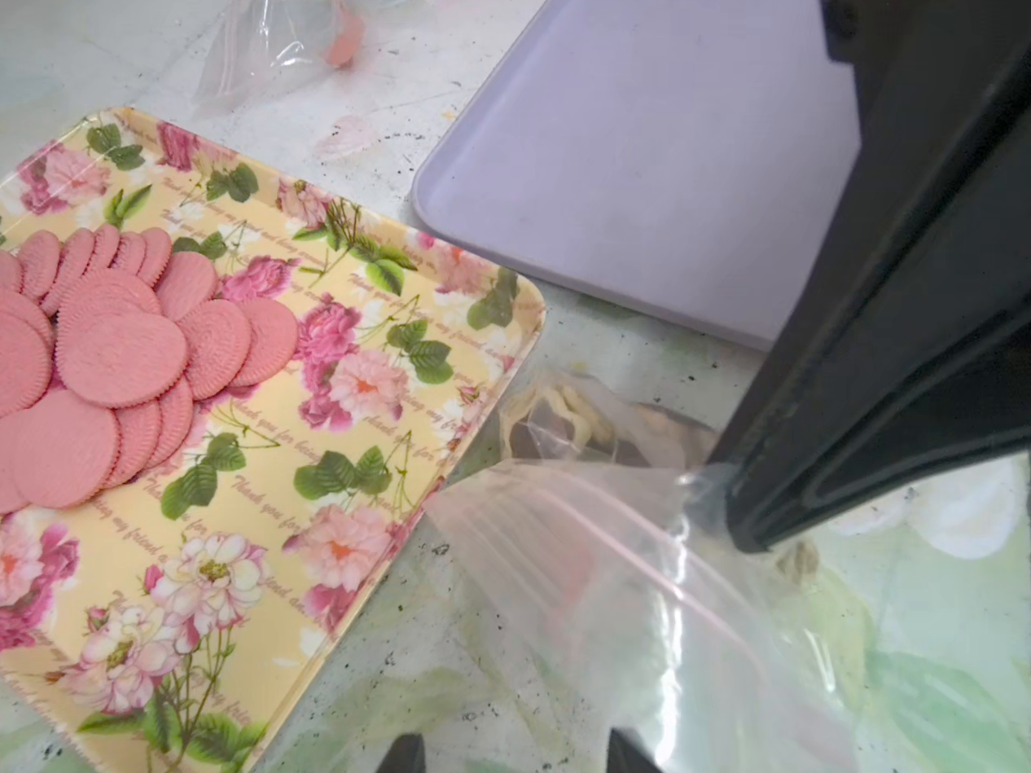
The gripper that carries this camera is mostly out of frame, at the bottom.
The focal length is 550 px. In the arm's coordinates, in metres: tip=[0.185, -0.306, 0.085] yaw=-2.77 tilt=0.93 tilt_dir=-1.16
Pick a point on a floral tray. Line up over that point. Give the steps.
Floral tray: pixel (160, 608)
Going straight down, the gripper lands at: (538, 758)
Error right in the picture ≈ -0.133 m
Error up in the picture ≈ 0.044 m
Picture right, in the arm's axes = (cos(yaw), sin(yaw)) = (cos(-2.77), sin(-2.77)) = (-0.932, -0.363)
Picture up, in the arm's axes = (-sin(yaw), cos(yaw)) = (0.363, -0.932)
Move = error right × picture right + error up × picture up = -0.133 × (-0.932, -0.363) + 0.044 × (0.363, -0.932) = (0.140, 0.007) m
Goal = tip + move = (0.185, -0.306) + (0.140, 0.007) = (0.325, -0.299) m
Length of the move = √(0.140² + 0.007²) = 0.140 m
Lined up already (within 0.02 m)? 0.140 ≥ 0.02, so no
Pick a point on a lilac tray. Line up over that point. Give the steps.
Lilac tray: pixel (643, 160)
Going straight down, the gripper lands at: (538, 758)
Error right in the picture ≈ 0.059 m
Error up in the picture ≈ 0.255 m
Picture right, in the arm's axes = (cos(yaw), sin(yaw)) = (cos(-2.77), sin(-2.77)) = (-0.932, -0.363)
Picture up, in the arm's axes = (-sin(yaw), cos(yaw)) = (0.363, -0.932)
Move = error right × picture right + error up × picture up = 0.059 × (-0.932, -0.363) + 0.255 × (0.363, -0.932) = (0.038, -0.259) m
Goal = tip + move = (0.185, -0.306) + (0.038, -0.259) = (0.223, -0.565) m
Length of the move = √(0.038² + (-0.259)²) = 0.262 m
Lined up already (within 0.02 m)? 0.262 ≥ 0.02, so no
